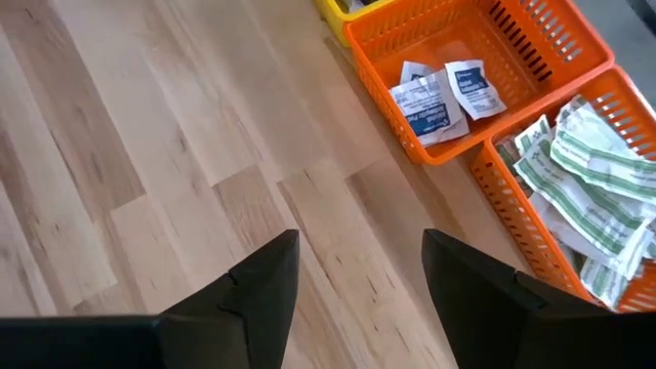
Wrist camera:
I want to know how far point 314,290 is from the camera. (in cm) 24.4 cm
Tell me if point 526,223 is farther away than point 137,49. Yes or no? no
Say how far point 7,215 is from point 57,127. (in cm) 7.3 cm
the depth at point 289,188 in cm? 25.6 cm
